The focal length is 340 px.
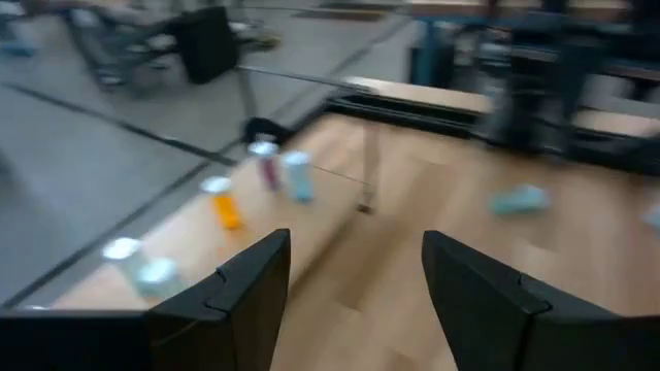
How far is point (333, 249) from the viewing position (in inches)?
16.53

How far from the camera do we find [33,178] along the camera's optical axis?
220.3cm

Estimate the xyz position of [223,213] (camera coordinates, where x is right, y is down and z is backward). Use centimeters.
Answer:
(-12.7, 3.0, -39.0)

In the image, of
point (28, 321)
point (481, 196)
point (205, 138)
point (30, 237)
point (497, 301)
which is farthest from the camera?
point (205, 138)

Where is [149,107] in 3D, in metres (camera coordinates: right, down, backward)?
(-1.627, -0.715, -2.947)

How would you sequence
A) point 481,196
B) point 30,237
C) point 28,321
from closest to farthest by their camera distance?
point 28,321, point 481,196, point 30,237

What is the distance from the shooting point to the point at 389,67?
2923 millimetres

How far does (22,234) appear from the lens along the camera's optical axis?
1780 mm

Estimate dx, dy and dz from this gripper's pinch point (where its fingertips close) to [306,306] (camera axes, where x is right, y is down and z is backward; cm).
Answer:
(-3.8, 10.9, -25.2)

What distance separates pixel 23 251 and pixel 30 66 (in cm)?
349.4

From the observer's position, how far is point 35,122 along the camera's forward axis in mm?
2903

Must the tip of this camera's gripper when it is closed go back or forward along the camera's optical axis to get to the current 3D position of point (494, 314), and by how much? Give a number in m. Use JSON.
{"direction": "back", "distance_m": 0.040}

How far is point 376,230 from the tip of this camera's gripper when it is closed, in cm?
33.4

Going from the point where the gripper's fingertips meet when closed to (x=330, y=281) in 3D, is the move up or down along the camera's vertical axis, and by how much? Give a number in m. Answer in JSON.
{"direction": "down", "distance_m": 0.088}

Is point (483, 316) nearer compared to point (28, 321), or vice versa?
point (28, 321)

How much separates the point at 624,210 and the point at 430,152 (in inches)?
10.55

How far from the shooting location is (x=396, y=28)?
12.506 feet

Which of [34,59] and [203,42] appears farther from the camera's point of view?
[34,59]

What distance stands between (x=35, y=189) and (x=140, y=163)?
64.1 centimetres

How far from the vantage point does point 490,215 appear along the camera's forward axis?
43.9 cm

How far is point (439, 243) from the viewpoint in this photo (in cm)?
9.4

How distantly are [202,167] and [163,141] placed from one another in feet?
1.829

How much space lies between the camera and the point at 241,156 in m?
2.190

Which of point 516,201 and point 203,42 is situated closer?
point 516,201

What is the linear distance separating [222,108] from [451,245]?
9.641 ft

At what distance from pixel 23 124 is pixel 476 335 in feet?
12.958

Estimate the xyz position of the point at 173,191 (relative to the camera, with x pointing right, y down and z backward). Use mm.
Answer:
(-936, 18, -1967)
